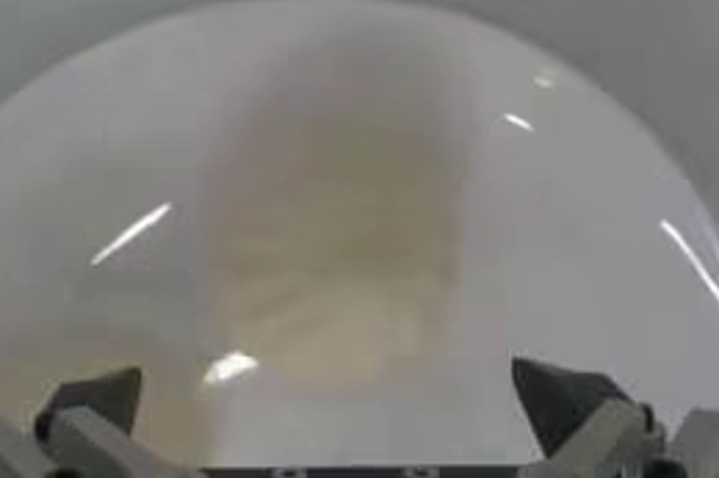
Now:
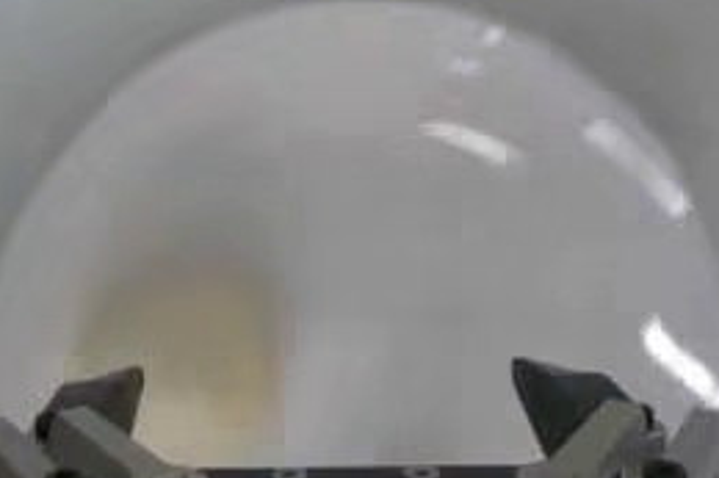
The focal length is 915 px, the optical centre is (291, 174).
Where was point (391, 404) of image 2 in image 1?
out of view
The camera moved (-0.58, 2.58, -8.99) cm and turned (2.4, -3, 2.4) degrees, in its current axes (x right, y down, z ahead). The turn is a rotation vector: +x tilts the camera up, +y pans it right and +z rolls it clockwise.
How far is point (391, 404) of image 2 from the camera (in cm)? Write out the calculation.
Same point in image 1: out of view, so can't triangulate
Depth by eye: about 38.2 cm
